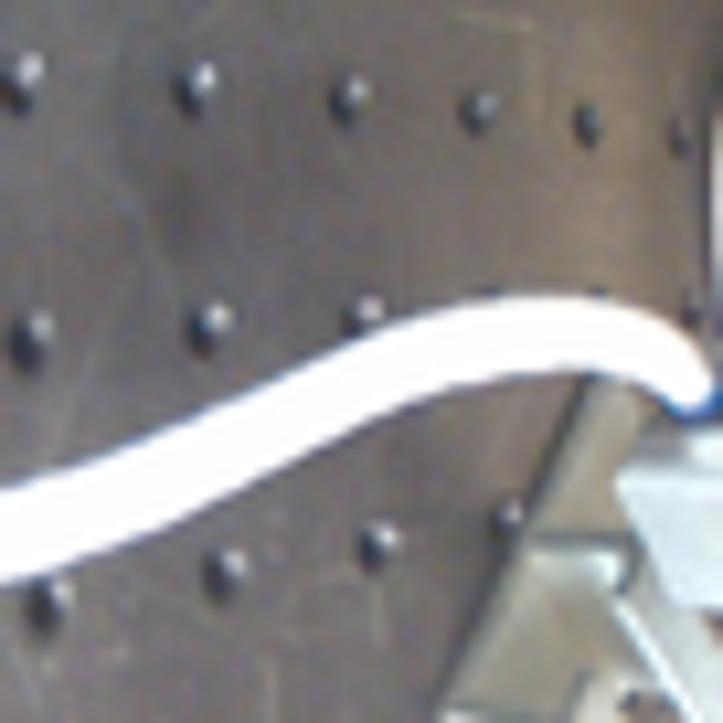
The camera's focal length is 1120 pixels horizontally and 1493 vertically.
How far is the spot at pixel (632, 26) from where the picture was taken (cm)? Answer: Looks like 19.9 cm.
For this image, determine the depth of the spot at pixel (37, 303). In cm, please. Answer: 13.6 cm from the camera.
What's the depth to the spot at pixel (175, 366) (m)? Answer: The spot at pixel (175, 366) sits about 0.146 m away.
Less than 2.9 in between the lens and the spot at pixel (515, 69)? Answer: No.
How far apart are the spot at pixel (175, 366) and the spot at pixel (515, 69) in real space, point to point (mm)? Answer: I get 72 mm.
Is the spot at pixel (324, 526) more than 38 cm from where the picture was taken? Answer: No.
